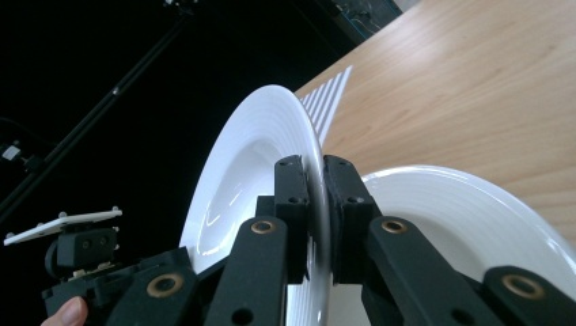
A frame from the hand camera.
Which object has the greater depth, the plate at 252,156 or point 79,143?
Point 79,143 is farther.
